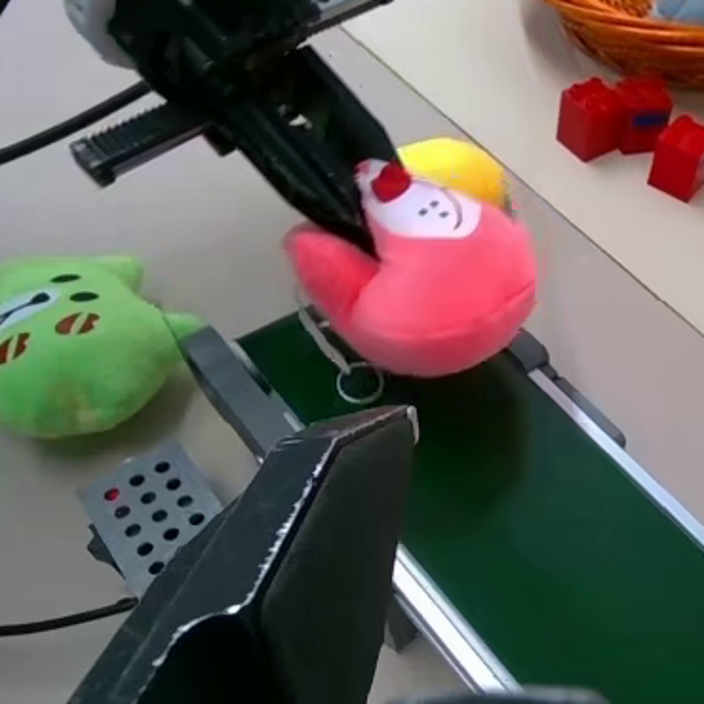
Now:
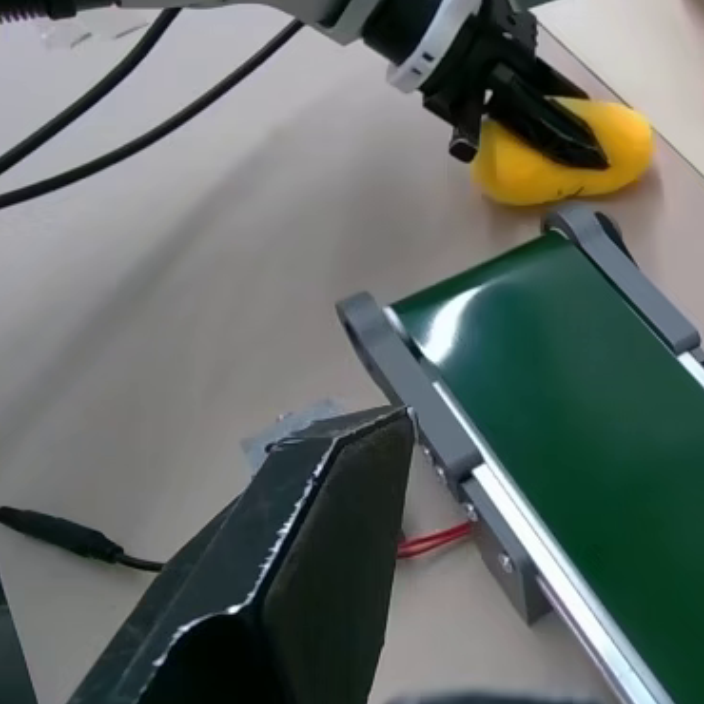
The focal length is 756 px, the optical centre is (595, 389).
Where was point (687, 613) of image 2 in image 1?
[549, 619]
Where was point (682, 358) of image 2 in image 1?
[532, 375]
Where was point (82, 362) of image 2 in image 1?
out of view
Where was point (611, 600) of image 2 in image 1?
[474, 613]
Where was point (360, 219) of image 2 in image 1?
[207, 261]
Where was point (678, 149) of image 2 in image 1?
[529, 185]
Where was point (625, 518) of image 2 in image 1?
[484, 533]
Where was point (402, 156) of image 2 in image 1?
[250, 198]
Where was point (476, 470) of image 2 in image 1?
hidden
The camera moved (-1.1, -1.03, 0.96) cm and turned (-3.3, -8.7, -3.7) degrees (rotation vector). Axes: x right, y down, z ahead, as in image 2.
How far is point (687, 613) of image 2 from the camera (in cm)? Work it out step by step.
Match in image 1: (549, 619)
Lens distortion: small
Without the rotation = (549, 619) rotated by (3.3, 8.7, 3.7) degrees = (651, 573)
Shift in y = 573 - 613 = -40 px
Pixels from centre = 573 - 389 = 184 px
Depth = (focal length * move down - pixels from centre * move ahead) / shift = (756 * (-1.03) - 184 * 0.96) / (-40) = (-778.68 - 176.64) / (-40) = -955.32 / (-40) = 23.9 cm
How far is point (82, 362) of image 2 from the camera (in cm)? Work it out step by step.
Match in image 1: out of view, so can't triangulate
Estimated depth ≈ 34.4 cm
